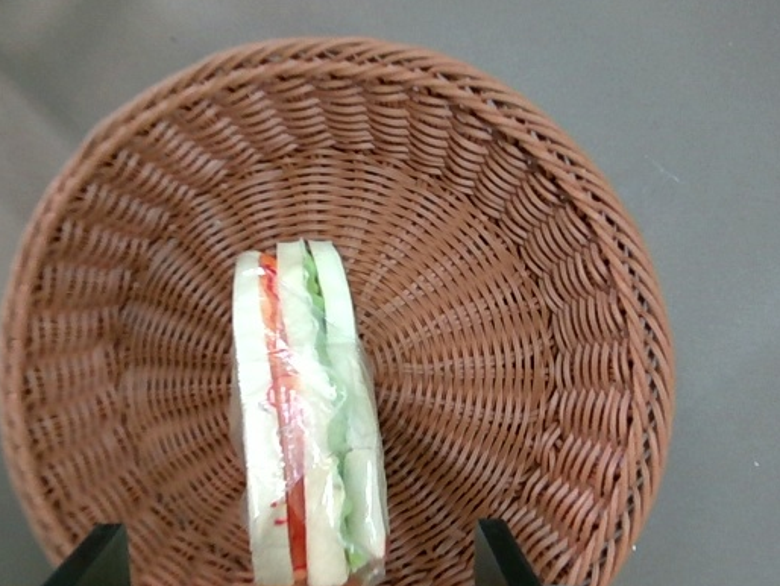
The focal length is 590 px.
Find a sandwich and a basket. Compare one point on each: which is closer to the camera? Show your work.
Sandwich: at (304, 427), depth ≈ 20.8 cm
Basket: at (519, 275), depth ≈ 28.3 cm
Depths: 20.8 < 28.3
Closer to the camera: sandwich
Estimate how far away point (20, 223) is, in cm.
32.2
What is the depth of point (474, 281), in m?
0.283
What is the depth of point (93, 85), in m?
0.314
